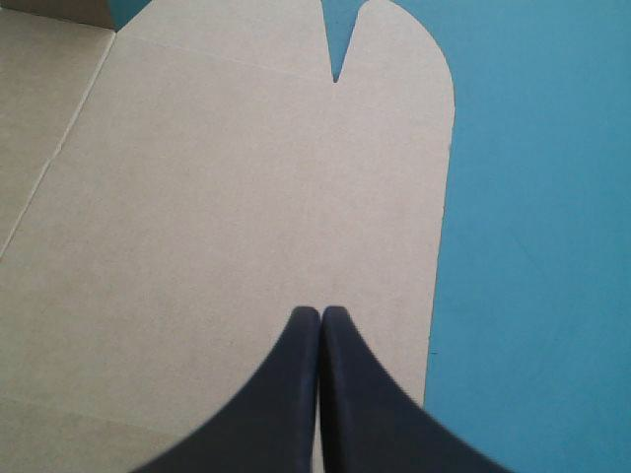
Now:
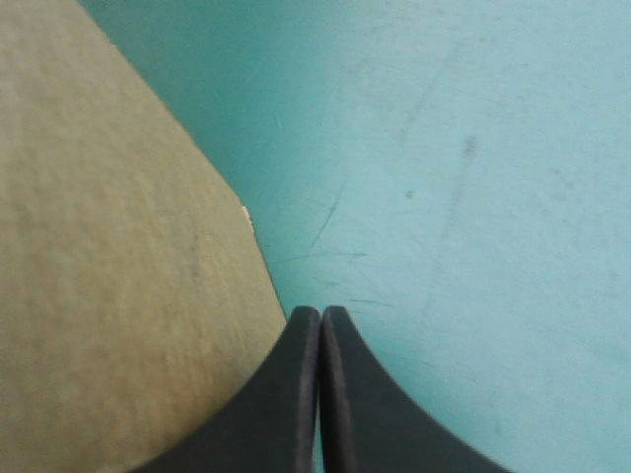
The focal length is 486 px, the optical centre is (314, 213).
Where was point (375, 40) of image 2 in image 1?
[271, 23]
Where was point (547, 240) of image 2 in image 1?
[382, 123]
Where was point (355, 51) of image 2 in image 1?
[260, 29]
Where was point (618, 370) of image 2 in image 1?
[424, 181]
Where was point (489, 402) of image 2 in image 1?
[361, 205]
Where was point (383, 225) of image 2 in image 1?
[290, 122]
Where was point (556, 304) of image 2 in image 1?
[390, 153]
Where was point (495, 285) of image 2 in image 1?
[357, 148]
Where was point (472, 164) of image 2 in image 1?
[337, 87]
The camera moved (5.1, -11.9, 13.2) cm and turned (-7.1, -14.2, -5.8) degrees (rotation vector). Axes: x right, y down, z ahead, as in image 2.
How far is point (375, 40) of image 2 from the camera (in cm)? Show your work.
Match in image 1: (271, 23)
Lens distortion: small
Corrected for the turn = (271, 23) rotated by (7.1, 14.2, 5.8) degrees = (418, -51)
Disparity in y = -51 - 40 = -91 px
Pixels from centre = -51 - 213 = -264 px
Depth = (focal length × move down - pixels from centre × move ahead) / disparity = (486 × (-11.9) - (-264) × 13.2) / (-91) = (-5783.4 - (-3484.8)) / (-91) = -2298.6 / (-91) = 25.3 cm
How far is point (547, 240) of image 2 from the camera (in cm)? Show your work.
Match in image 1: (382, 123)
Lens distortion: small
Corrected for the turn = (382, 123) rotated by (7.1, 14.2, 5.8) degrees = (530, 64)
Disparity in y = 64 - 240 = -176 px
Pixels from centre = 64 - 213 = -149 px
Depth = (focal length × move down - pixels from centre × move ahead) / disparity = (486 × (-11.9) - (-149) × 13.2) / (-176) = (-5783.4 - (-1966.8)) / (-176) = -3816.6 / (-176) = 21.7 cm
